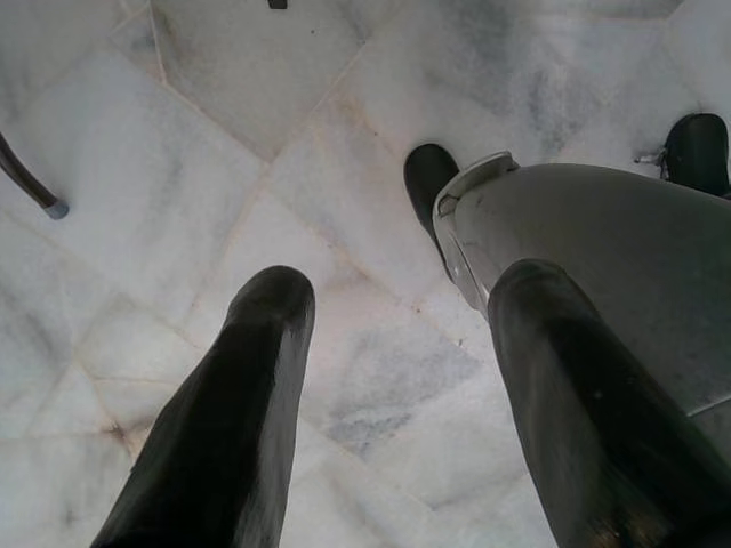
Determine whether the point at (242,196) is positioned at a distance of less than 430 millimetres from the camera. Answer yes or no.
no
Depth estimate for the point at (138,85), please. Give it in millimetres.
557
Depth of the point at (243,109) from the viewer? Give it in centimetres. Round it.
56
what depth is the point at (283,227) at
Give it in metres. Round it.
0.60
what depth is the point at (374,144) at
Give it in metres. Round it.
0.57
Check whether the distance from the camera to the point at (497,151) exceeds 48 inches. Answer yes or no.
no
